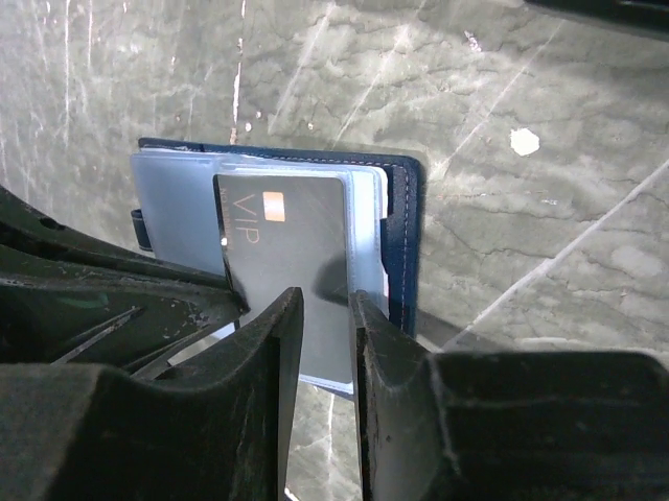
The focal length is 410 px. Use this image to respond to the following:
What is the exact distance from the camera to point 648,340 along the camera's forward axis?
0.10 metres

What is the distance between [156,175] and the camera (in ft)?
0.66

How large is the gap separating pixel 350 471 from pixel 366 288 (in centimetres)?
10.5

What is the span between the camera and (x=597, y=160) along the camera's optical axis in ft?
0.32

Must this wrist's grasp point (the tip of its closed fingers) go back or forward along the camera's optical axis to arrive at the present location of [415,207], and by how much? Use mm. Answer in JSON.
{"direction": "back", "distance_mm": 20}

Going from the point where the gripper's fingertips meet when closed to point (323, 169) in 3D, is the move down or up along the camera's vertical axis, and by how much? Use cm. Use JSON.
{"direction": "up", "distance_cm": 4.3}

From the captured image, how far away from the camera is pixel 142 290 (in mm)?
154

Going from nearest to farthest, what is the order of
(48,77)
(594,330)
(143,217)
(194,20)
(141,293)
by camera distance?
(594,330) < (141,293) < (194,20) < (143,217) < (48,77)

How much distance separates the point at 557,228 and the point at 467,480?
95 millimetres

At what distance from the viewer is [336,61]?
13.6cm

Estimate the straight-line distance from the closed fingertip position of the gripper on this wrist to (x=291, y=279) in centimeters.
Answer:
2.1

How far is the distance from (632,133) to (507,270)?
4.6 cm

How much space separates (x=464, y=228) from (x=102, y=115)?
9.48 inches

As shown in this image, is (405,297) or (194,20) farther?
(194,20)

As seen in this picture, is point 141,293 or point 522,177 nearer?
point 522,177

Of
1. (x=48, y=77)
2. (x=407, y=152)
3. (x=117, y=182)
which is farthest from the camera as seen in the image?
(x=48, y=77)

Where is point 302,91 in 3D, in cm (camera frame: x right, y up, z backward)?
(-1.4, 5.7, -14.9)

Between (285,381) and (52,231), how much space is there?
12.3cm

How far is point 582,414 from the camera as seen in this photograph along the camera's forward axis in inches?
1.20

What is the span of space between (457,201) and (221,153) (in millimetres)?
100

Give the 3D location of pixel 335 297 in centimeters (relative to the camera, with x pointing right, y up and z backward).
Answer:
(-0.3, -1.9, -15.4)

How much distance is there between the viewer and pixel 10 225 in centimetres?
15.0

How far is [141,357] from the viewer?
16.6 centimetres

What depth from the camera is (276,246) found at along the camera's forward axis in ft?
0.52

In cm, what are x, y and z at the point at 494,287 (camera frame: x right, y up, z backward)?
(4.6, -1.2, -12.3)

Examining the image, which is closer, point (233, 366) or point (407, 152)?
point (233, 366)

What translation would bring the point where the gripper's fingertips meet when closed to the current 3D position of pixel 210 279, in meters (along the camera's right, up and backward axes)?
(-0.052, 0.004, -0.023)
